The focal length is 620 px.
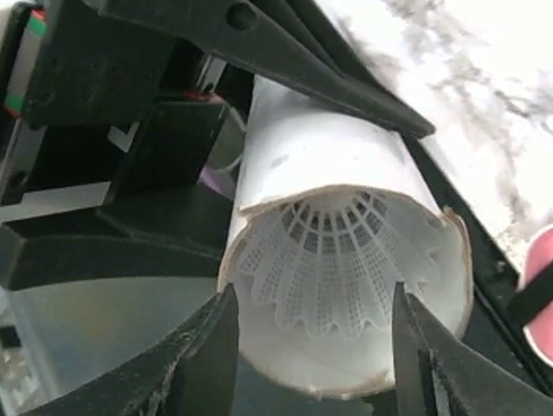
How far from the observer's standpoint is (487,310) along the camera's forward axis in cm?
42.7

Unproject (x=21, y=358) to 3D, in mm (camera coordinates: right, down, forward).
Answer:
(-307, 182, 777)

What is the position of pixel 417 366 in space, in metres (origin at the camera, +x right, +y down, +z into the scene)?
(0.023, 0.026, 0.099)

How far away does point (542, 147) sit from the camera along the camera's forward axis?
0.407m

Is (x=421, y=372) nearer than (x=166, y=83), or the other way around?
(x=421, y=372)

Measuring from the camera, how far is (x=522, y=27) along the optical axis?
16.54 inches

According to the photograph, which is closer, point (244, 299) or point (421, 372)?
point (421, 372)

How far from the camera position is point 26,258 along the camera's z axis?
0.632ft

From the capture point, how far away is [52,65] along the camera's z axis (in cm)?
17.7

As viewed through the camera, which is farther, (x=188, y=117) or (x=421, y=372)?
(x=188, y=117)

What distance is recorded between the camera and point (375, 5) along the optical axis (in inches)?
19.55

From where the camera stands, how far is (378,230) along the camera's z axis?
0.640 ft

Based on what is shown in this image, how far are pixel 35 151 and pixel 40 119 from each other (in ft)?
0.051

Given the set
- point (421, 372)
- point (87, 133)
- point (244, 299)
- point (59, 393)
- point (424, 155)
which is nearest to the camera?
point (421, 372)

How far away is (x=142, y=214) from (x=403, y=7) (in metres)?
0.333

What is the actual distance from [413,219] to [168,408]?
4.14 inches

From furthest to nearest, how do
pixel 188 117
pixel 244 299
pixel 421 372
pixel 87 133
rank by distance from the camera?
1. pixel 188 117
2. pixel 87 133
3. pixel 244 299
4. pixel 421 372

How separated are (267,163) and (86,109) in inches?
2.34

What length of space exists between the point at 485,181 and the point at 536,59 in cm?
9.0

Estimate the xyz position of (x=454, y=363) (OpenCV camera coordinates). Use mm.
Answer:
(28, 25, 95)

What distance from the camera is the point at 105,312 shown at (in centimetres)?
68.5

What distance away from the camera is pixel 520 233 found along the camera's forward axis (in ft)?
1.355

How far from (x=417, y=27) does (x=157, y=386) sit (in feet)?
1.421
